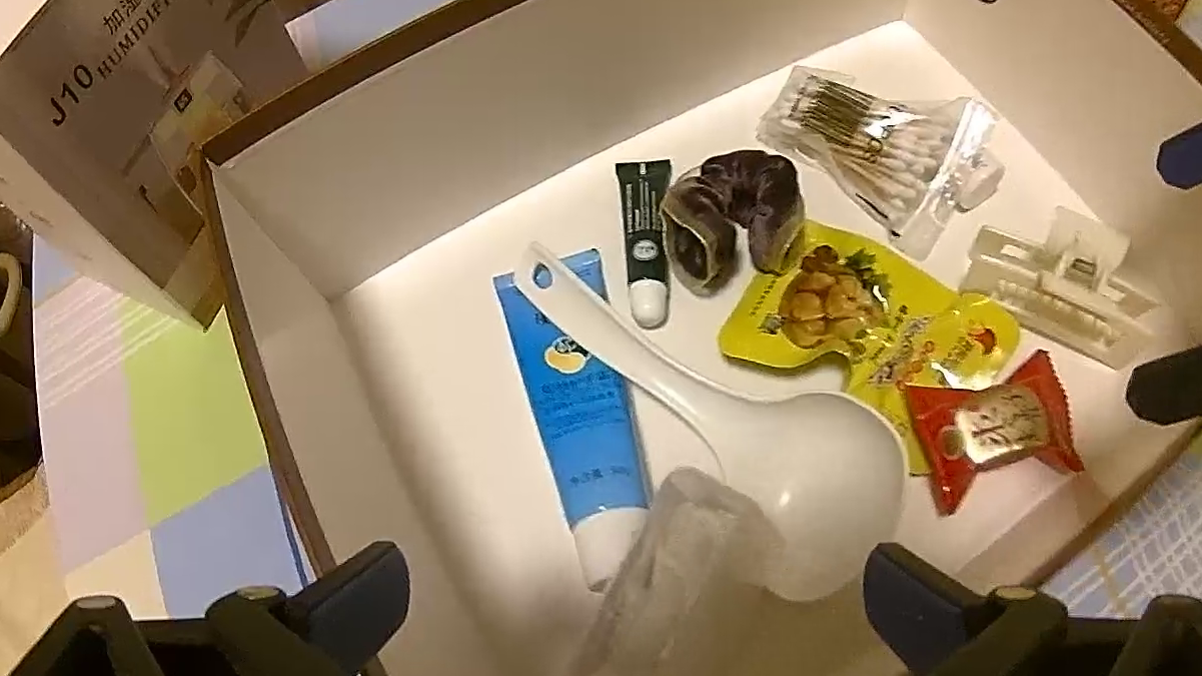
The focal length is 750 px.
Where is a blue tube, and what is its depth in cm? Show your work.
Location: (581, 413)
Opposite edges: (541, 435), (629, 407)
Span in the image = √((629 - 541)² + (435 - 407)²) = 92 px
Physical span ≈ 3.4 cm
Depth = focal length · physical span / span in the image = 750 · 3.4 / 92 = 27.7 cm
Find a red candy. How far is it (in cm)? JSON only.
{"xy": [965, 431], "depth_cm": 25.3}
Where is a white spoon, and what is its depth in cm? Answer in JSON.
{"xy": [821, 462], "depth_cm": 25.8}
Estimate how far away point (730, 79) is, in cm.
34.0
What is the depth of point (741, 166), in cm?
29.3
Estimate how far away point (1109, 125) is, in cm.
27.2
